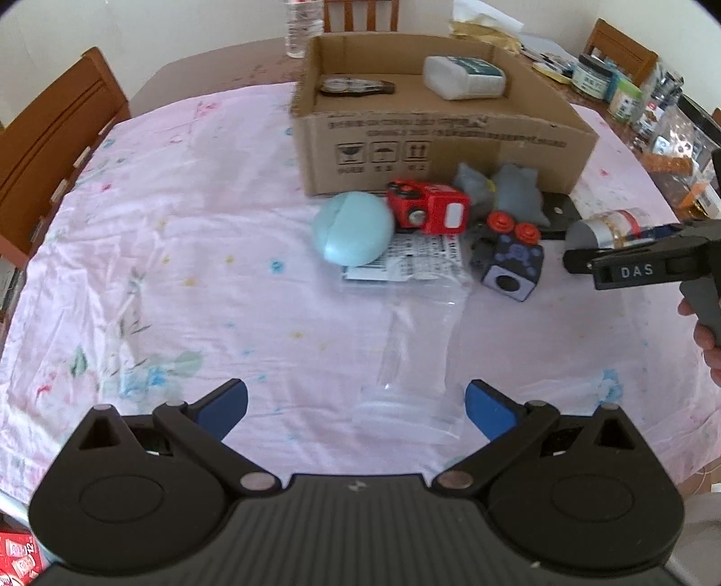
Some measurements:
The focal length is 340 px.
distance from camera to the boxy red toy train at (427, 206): 207 mm
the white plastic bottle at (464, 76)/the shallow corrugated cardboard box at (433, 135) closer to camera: The shallow corrugated cardboard box
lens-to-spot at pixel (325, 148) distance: 212 mm
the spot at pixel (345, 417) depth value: 176 mm
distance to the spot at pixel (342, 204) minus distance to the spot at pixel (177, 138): -103 mm
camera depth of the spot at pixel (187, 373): 186 mm
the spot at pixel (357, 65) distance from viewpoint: 352 mm
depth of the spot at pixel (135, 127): 341 mm
